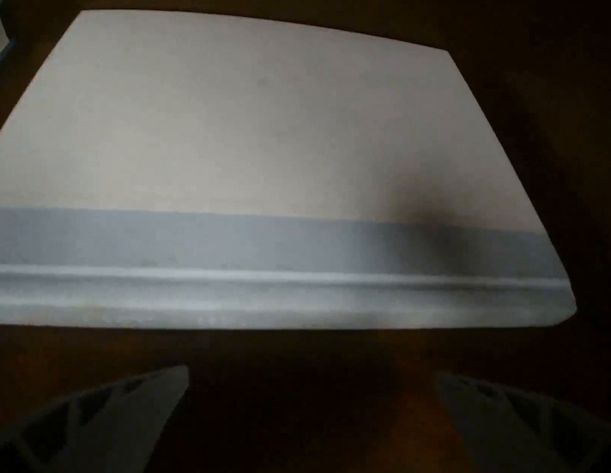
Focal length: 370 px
Relative to the camera, the point at (558, 39) sits at a depth of 17.5 centimetres.
Relative to the camera, the point at (111, 337) sits at a depth of 11.9 centimetres.
Relative to the camera, the point at (532, 438) sits at a depth of 6.6 centimetres.
Relative to the camera, the point at (317, 222) sits at a depth of 13.7 centimetres.
